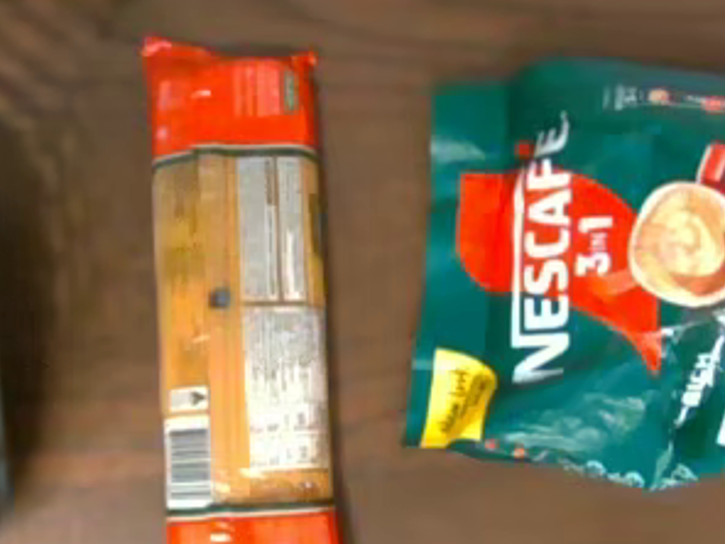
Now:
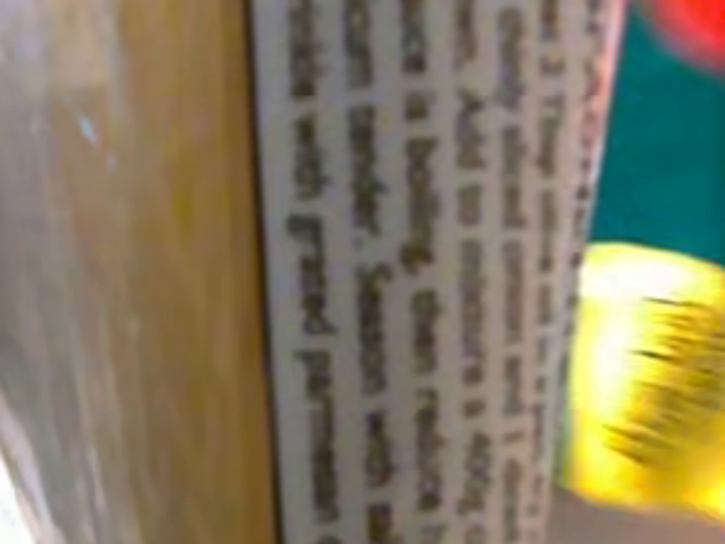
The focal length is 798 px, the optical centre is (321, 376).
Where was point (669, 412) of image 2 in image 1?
[456, 412]
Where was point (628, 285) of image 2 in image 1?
[445, 367]
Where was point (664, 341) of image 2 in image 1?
[458, 389]
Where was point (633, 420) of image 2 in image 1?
[444, 417]
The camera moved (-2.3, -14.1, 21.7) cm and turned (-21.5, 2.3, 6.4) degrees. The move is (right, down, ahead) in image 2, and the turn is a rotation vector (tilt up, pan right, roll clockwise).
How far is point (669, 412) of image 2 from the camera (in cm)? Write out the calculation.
Same point in image 1: (456, 412)
Lens distortion: small
Corrected for the turn = (456, 412) rotated by (21.5, -2.3, -6.4) degrees = (416, 89)
Shift in y = 89 − 412 = -323 px
Pixels from centre = 89 − 376 = -287 px
Depth = (focal length × move down − pixels from centre × move ahead) / shift = (798 × (-14.1) − (-287) × 21.7) / (-323) = (-11251.8 − (-6227.9)) / (-323) = -5023.9 / (-323) = 15.6 cm
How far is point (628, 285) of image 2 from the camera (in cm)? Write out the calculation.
Same point in image 1: (445, 367)
Lens distortion: small
Corrected for the turn = (445, 367) rotated by (21.5, -2.3, -6.4) degrees = (401, 39)
Shift in y = 39 − 285 = -246 px
Pixels from centre = 39 − 376 = -337 px
Depth = (focal length × move down − pixels from centre × move ahead) / shift = (798 × (-14.1) − (-337) × 21.7) / (-246) = (-11251.8 − (-7312.9)) / (-246) = -3938.9 / (-246) = 16.0 cm
